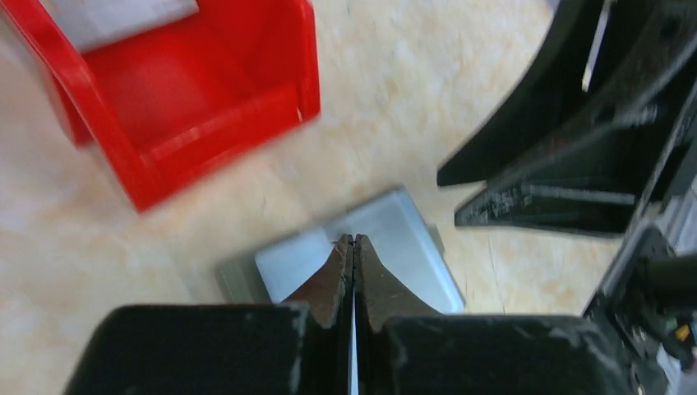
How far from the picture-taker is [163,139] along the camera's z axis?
15.8cm

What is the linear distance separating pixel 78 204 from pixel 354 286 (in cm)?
15.8

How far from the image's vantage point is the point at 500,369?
0.103 ft

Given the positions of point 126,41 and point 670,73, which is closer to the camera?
point 670,73

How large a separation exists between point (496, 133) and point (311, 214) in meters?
0.123

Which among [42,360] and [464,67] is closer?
[42,360]

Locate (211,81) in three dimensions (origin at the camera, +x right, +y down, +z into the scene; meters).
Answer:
(-0.090, -0.073, 0.222)

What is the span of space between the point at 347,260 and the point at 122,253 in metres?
0.128

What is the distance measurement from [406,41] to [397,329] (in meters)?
0.355

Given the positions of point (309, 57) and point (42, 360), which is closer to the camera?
point (42, 360)

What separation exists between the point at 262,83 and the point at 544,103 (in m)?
0.162

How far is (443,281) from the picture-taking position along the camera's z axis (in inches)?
9.82

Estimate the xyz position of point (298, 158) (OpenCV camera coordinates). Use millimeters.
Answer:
(-38, -27, 243)

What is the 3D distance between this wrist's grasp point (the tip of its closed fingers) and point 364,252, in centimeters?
2.5

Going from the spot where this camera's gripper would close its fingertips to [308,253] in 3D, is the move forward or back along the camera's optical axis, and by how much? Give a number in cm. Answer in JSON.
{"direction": "forward", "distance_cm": 6.4}

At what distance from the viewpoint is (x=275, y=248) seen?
0.211 m

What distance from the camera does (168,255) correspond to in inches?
7.27

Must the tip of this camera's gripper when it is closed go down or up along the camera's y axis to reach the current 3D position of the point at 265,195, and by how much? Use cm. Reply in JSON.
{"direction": "up", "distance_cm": 2.1}

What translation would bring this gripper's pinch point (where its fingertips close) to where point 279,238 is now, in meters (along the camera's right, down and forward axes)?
(-0.046, 0.006, 0.068)

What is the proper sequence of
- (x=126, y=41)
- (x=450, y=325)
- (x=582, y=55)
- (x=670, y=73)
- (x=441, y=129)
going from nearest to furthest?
(x=450, y=325) → (x=670, y=73) → (x=582, y=55) → (x=126, y=41) → (x=441, y=129)

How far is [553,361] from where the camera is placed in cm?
3.2

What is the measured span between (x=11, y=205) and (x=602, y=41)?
0.948 feet

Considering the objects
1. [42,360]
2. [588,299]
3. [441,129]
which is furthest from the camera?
[588,299]

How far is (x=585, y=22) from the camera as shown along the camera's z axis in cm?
17.0

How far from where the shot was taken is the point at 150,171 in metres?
0.154

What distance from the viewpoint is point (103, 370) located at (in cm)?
3.1

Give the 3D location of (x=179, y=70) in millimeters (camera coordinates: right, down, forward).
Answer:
(-107, -78, 216)
